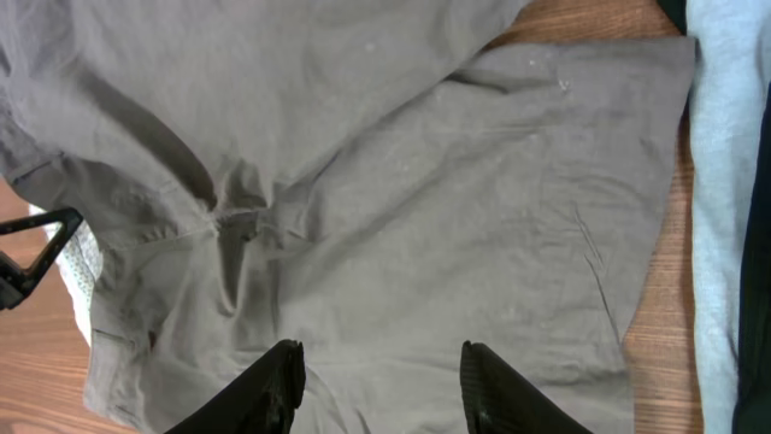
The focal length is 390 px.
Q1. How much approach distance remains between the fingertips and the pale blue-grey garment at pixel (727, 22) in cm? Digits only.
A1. 12

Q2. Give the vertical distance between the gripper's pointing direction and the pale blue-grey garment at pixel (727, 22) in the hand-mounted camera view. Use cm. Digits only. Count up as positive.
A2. 8

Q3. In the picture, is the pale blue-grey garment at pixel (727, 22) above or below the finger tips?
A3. above

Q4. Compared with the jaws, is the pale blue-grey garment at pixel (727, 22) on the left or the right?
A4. right

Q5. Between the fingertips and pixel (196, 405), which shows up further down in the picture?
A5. pixel (196, 405)

